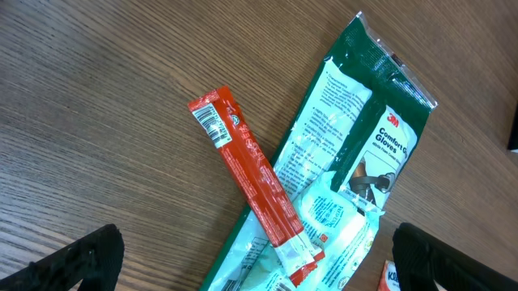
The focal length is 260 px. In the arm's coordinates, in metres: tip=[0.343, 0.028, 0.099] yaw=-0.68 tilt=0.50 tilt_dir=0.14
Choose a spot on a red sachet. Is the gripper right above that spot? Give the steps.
Red sachet: at (252, 182)
Spot straight below the gripper: (206, 176)
Gap right in the image: about 0.029 m
Gap up in the image: about -0.001 m
Image right, in the arm's axes = (cos(yaw), sin(yaw)) = (cos(-0.68), sin(-0.68)) = (0.778, -0.629)
Image up, in the arm's axes = (-sin(yaw), cos(yaw)) = (0.629, 0.778)
Move = gap right * image right + gap up * image up = 0.029 * (0.778, -0.629) + (-0.001) * (0.629, 0.778) = (0.022, -0.019) m
Goal = tip + move = (0.343, 0.028) + (0.022, -0.019) = (0.365, 0.009) m
Length of the move = sqrt(0.022^2 + (-0.019)^2) = 0.029 m
Lined up (within 0.02 m)? 0.029 >= 0.02, so no
